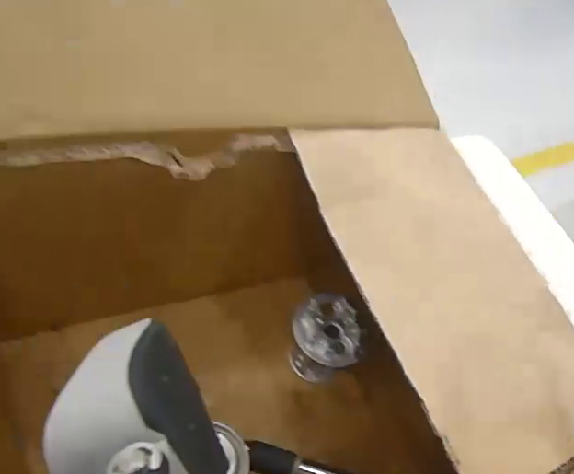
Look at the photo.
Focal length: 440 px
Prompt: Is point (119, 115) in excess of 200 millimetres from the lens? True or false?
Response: True

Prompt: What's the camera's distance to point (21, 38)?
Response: 247 millimetres

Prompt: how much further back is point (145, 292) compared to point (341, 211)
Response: 92 millimetres

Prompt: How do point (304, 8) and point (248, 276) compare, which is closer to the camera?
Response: Point (304, 8)

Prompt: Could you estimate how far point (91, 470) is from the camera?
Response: 87 millimetres

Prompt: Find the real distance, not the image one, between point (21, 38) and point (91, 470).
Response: 225 millimetres

